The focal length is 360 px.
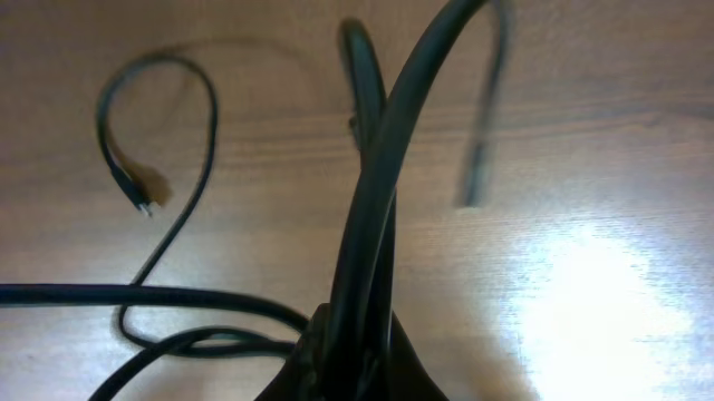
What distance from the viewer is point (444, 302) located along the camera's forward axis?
333 mm

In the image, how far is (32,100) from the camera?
31.9cm

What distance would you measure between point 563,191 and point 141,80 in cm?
36.6

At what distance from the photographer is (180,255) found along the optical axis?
34.6cm

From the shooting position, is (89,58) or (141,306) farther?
(141,306)

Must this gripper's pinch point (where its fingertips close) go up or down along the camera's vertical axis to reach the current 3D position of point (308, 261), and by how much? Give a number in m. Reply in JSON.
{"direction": "down", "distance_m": 0.023}

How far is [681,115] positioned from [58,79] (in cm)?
51.0

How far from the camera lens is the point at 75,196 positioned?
340mm

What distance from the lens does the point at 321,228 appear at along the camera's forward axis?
32.5 centimetres

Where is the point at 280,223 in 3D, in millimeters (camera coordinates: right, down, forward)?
(-66, 22, 327)

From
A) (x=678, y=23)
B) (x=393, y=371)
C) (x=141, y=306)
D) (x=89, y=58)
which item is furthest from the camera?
(x=141, y=306)

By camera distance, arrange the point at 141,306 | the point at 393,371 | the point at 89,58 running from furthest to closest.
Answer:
the point at 141,306, the point at 89,58, the point at 393,371

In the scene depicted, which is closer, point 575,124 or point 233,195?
point 575,124

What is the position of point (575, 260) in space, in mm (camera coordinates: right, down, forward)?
(191, 53, 311)

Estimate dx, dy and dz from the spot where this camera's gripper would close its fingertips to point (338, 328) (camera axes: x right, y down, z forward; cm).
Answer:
(-0.3, -0.8, -2.1)

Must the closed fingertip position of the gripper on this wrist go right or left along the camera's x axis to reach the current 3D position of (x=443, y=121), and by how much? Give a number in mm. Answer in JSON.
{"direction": "right", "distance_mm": 72}

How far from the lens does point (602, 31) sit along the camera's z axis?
0.867 ft

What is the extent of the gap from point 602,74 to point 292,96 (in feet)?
0.79

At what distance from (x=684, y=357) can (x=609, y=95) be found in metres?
0.25

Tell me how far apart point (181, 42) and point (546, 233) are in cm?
34.4

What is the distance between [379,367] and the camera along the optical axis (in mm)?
65

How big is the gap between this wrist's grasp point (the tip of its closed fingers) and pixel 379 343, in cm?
2.4

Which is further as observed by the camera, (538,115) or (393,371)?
(538,115)

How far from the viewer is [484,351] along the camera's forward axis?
0.34 m

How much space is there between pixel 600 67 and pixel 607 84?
0.046ft

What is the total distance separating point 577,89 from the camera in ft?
0.91

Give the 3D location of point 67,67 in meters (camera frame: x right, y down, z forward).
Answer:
(-0.246, -0.113, 0.308)
